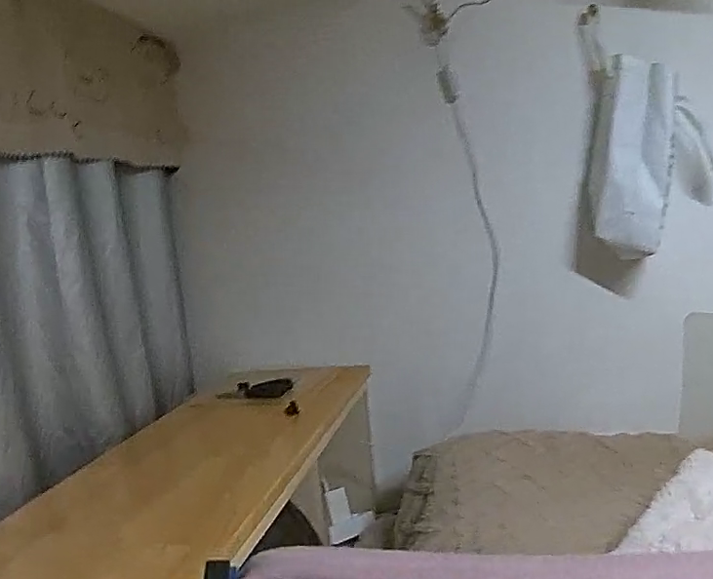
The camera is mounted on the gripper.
What's the range from the camera to the surface at (x=554, y=443) (inches)? A rough figure will do. Answer in a sentence. -> Its depth is about 34 in.
Find the distance between the surface at (x=211, y=414) and the camera. In inches, please. A rough figure will do. Answer in a sentence. -> The depth is 33 in.
Farther one, the surface at (x=656, y=433) or the surface at (x=244, y=279)? Answer in a sentence. -> That's the surface at (x=244, y=279).
